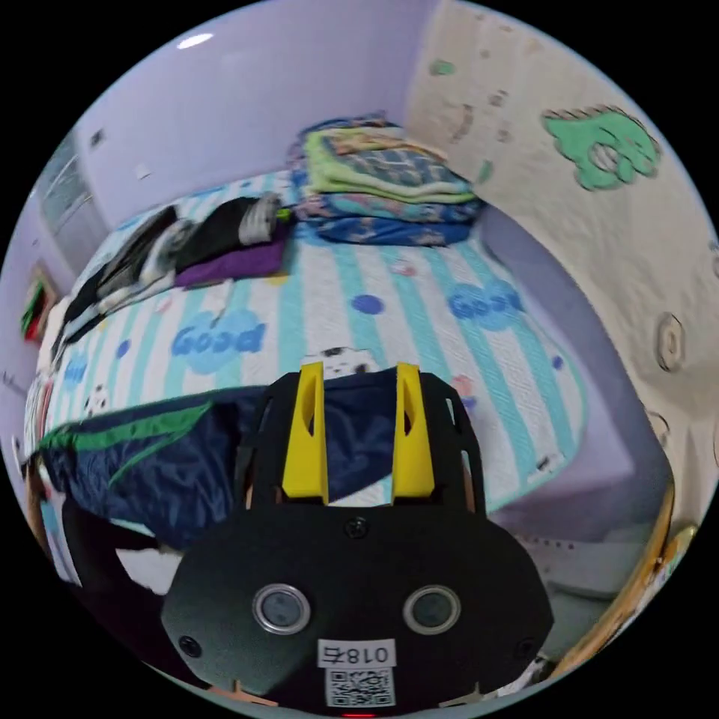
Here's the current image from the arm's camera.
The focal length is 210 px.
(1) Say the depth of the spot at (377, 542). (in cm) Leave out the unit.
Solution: 4.2
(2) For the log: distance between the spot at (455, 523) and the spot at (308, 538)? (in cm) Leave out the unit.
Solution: 3.9
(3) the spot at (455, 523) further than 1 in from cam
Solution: yes
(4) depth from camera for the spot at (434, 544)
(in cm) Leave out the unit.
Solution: 4.0
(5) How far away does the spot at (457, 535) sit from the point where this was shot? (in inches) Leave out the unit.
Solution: 1.6
